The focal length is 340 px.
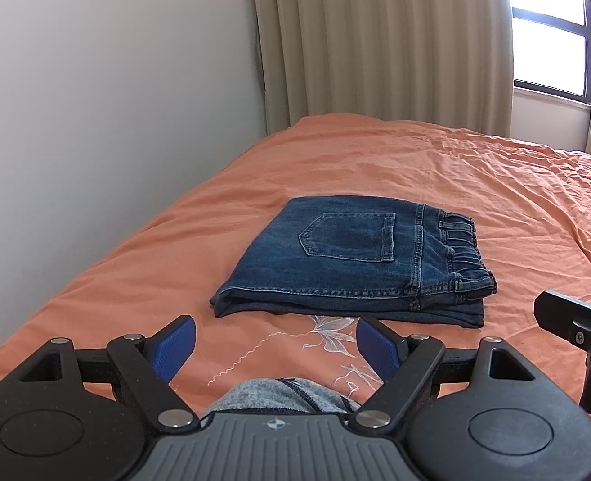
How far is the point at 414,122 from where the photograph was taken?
3.726 ft

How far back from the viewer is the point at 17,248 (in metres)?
0.66

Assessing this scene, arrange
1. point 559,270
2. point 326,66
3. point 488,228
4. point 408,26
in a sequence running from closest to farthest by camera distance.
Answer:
point 559,270 → point 488,228 → point 408,26 → point 326,66

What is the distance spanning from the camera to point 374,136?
3.164 feet

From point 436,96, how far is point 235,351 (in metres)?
1.62

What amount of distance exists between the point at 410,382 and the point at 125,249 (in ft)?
1.78

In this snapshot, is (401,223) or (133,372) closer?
(133,372)

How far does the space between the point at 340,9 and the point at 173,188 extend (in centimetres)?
123.6

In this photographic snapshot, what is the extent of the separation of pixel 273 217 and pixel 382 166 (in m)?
0.33

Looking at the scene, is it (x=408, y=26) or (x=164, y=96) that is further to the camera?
(x=408, y=26)

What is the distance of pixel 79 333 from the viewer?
1.130ft

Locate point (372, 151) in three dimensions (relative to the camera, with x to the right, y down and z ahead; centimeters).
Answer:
(20.0, -23.0, 84.0)

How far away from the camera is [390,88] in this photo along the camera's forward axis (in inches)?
60.94

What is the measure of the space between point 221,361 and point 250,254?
0.552 feet

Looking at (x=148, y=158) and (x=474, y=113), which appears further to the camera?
(x=474, y=113)

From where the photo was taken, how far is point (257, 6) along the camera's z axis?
1.53m

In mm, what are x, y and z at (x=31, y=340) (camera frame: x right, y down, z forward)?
(-332, 127, 316)

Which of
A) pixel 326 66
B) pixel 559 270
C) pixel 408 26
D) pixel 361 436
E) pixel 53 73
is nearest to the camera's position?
pixel 361 436

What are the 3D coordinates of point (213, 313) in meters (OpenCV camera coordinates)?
(-0.098, 0.088, 0.394)

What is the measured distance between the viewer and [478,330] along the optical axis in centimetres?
35.5

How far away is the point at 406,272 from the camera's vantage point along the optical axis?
0.38 m

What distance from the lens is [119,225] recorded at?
3.344 ft

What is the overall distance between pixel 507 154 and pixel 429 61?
0.84 metres
